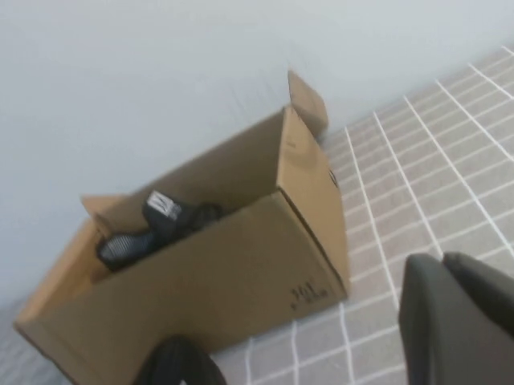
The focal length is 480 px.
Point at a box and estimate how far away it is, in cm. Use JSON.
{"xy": [242, 273], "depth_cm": 42.8}
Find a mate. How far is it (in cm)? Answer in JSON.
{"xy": [153, 228], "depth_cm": 58.0}
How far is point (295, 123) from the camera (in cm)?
53.8
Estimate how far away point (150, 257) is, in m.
0.427
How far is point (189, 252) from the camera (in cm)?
41.9
